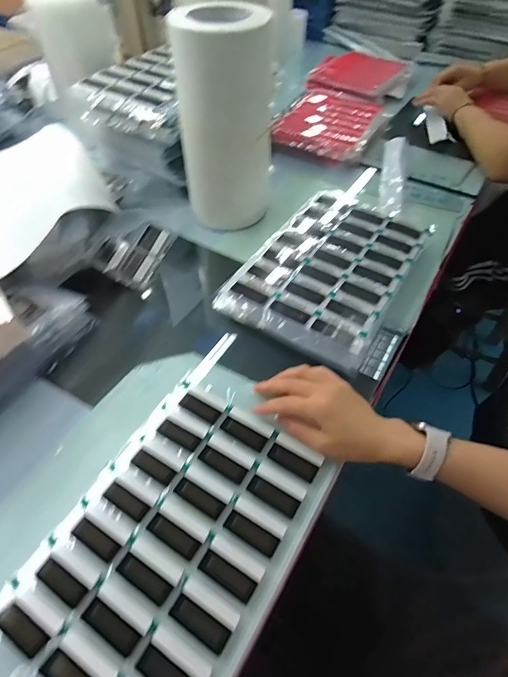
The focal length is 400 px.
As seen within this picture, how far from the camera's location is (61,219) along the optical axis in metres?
0.54

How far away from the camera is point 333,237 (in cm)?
61.9

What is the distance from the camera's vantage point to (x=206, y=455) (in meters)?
0.43

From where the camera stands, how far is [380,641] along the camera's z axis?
0.53 meters

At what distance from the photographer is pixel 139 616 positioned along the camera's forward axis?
1.132 feet

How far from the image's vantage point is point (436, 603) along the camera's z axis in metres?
0.55

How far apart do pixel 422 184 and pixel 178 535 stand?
2.489 ft

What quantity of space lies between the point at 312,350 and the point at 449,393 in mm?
571

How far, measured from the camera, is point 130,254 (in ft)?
2.04

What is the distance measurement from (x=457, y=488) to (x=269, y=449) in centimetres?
19.9

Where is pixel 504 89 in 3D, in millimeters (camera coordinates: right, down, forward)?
(794, -787, 1281)

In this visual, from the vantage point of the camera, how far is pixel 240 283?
556 mm

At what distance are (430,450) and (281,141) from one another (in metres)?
0.68

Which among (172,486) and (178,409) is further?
(178,409)

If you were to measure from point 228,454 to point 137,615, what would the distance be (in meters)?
0.16

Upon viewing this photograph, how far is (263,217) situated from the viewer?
2.348ft

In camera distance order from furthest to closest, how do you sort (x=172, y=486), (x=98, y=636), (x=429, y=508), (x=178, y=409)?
(x=429, y=508)
(x=178, y=409)
(x=172, y=486)
(x=98, y=636)

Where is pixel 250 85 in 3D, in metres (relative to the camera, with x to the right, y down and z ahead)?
(-0.005, -0.351, 0.559)

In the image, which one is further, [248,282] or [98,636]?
[248,282]

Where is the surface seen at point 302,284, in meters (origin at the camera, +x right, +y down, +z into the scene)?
(0.067, -0.074, 0.558)

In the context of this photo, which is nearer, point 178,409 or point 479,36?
point 178,409

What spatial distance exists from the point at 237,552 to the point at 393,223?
53.1cm

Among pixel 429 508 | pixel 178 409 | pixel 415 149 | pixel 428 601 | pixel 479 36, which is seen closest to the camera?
pixel 178 409
